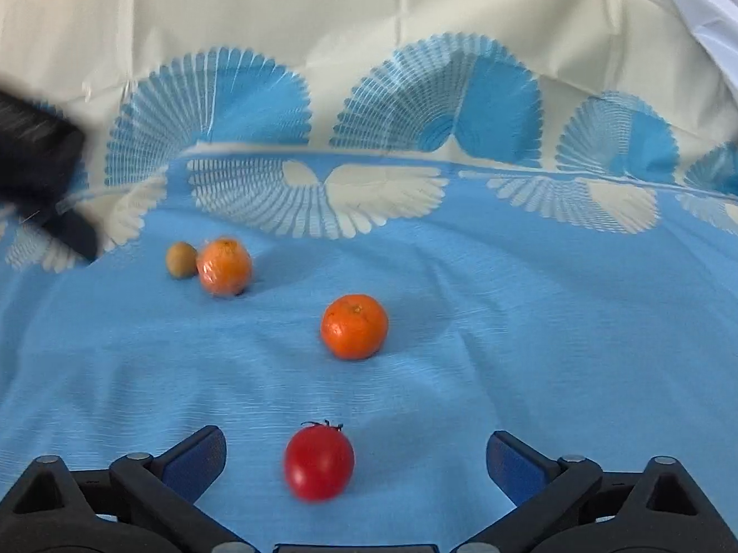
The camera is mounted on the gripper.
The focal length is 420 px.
Q1. Quick check: width of the red tomato? No need to be exact.
A1. I'd estimate 1 inch.

Q2. What's the camera's distance to the red tomato? No need to be exact.
A2. Somewhere near 6 inches.

